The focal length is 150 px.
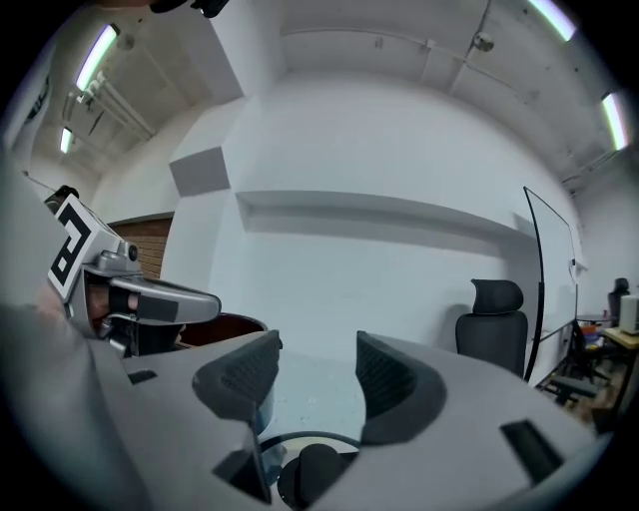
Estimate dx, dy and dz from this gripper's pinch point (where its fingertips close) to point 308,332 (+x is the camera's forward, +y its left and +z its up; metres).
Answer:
(0.548, 0.044, -0.291)

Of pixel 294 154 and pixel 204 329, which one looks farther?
pixel 294 154

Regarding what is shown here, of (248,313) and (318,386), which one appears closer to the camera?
(318,386)

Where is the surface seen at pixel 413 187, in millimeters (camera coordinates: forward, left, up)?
(574, -424, 320)

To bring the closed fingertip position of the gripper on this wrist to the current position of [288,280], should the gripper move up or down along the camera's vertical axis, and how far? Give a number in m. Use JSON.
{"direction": "down", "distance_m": 0.054}

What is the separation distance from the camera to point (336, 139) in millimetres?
648

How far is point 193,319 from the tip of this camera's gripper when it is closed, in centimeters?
11.1

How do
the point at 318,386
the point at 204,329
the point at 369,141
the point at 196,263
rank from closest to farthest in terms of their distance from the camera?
the point at 204,329
the point at 318,386
the point at 196,263
the point at 369,141

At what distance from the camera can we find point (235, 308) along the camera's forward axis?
69.5cm

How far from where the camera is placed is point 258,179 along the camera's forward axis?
25.00 inches

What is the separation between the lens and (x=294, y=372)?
452mm

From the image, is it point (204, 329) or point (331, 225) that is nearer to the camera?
point (204, 329)

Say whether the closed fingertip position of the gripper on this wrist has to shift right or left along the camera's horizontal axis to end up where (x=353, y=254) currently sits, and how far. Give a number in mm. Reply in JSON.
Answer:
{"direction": "right", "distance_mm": 171}

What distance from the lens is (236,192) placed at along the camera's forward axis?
638 mm

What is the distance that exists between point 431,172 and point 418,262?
1.512 feet

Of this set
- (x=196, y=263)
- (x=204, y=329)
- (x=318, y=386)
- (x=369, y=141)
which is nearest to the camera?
(x=204, y=329)

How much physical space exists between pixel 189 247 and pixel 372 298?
35.18 inches

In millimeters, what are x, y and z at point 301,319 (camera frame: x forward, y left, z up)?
(667, 84, -285)

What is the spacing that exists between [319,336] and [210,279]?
0.535 metres

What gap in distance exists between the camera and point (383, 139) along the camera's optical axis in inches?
24.90

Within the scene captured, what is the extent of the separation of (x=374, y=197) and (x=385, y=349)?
0.635m

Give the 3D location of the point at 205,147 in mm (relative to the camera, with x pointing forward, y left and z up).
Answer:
(496, 520, 508)

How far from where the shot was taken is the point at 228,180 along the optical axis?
23.01 inches

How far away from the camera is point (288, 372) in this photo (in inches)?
17.59

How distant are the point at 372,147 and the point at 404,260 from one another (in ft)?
1.922

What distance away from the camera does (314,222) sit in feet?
2.423

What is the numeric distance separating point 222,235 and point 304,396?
0.678 meters
